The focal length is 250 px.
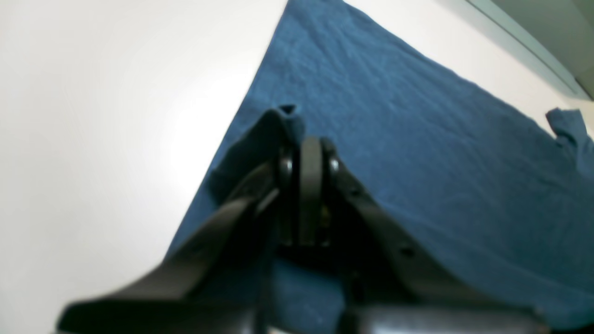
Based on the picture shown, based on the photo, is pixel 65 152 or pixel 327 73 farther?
pixel 327 73

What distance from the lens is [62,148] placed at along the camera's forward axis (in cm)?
16.0

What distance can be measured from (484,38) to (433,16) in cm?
11.2

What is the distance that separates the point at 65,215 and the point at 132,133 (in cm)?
6.5

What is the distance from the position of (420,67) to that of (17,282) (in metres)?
0.406

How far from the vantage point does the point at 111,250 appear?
0.148 meters

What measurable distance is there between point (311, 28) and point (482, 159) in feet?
0.817

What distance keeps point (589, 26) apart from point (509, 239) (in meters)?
0.500

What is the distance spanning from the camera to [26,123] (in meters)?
0.159

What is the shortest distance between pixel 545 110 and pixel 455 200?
0.310 meters

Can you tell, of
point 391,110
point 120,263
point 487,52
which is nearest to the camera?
point 120,263

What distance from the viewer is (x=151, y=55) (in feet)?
0.682

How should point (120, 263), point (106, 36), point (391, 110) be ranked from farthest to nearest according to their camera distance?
point (391, 110) → point (106, 36) → point (120, 263)

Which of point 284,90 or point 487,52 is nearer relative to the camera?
point 284,90

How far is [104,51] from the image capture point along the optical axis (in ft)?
0.642

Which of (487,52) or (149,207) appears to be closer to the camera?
(149,207)

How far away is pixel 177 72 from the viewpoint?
21.0cm

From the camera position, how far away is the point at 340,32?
0.281 m

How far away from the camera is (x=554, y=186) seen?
33.1 cm

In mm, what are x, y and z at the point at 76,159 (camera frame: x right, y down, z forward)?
(-145, -6, 161)

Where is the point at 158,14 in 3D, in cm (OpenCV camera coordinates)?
(-12.8, -13.9, 22.3)

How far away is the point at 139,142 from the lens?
0.178 meters

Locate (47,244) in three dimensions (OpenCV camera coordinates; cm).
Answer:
(-14.4, 4.2, 14.0)
